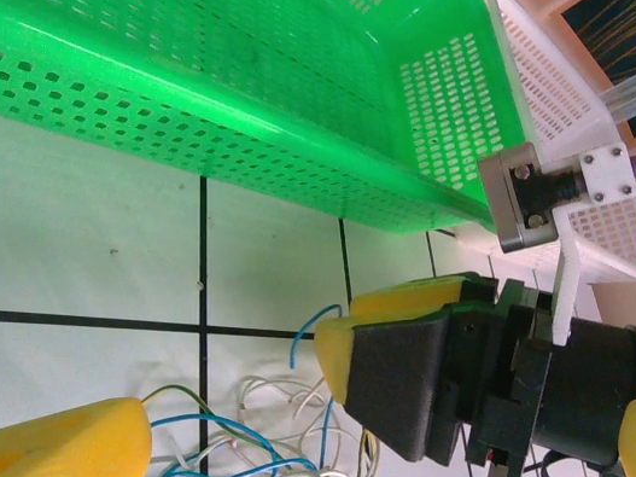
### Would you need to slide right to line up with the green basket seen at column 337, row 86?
No

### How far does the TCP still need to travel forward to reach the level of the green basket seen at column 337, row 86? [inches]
The green basket seen at column 337, row 86 is 12.2 in ahead.

